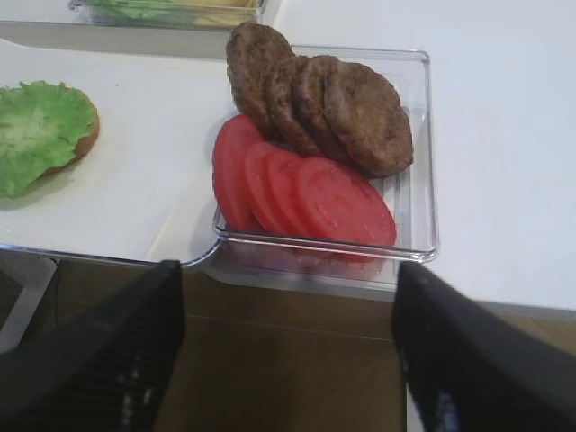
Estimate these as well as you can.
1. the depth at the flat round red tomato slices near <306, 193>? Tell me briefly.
It's roughly 10.7 inches from the lens.
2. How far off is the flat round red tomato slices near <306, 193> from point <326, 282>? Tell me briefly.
Roughly 2.3 inches in a straight line.
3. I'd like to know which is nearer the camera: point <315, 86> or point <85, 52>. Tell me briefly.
Point <315, 86> is in front.
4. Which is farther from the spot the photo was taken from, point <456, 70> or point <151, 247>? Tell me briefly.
Point <456, 70> is further.
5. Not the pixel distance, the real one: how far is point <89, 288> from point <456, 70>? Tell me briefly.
Looks like 41.4 inches.
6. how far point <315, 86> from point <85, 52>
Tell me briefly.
Around 10.7 inches, point to point.
